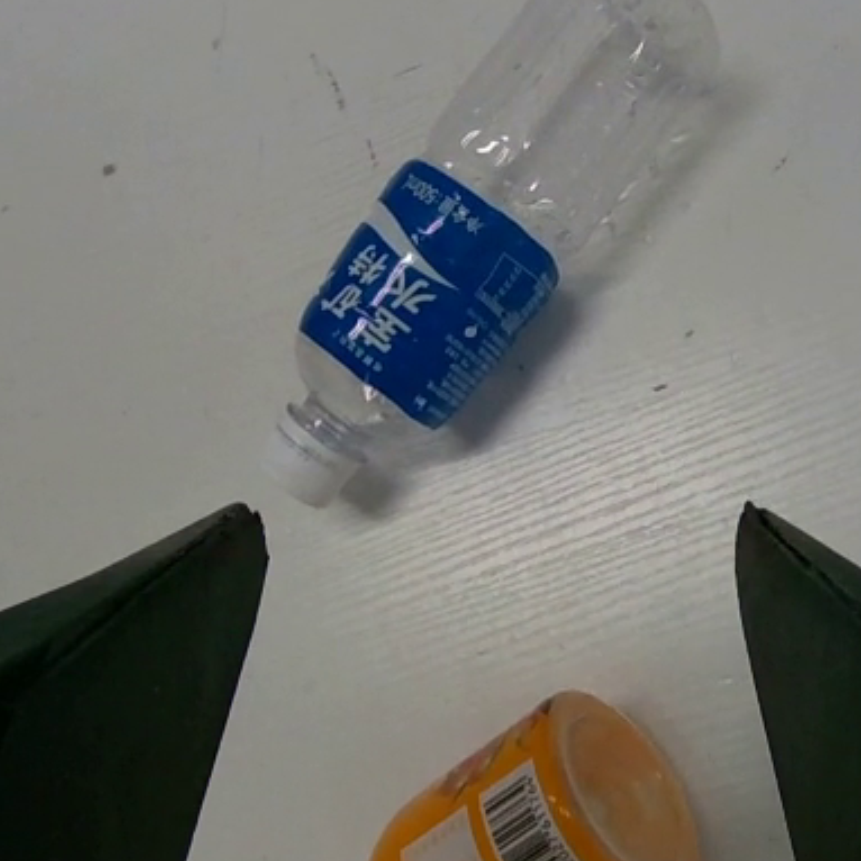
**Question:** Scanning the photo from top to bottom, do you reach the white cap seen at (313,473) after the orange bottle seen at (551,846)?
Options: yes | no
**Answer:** no

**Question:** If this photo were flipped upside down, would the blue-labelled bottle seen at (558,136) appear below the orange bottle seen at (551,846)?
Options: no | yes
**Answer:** yes

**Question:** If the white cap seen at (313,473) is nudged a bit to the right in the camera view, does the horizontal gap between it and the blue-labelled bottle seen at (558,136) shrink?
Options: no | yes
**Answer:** yes

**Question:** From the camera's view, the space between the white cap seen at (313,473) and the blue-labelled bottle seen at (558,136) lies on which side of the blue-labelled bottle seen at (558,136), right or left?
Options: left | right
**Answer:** left

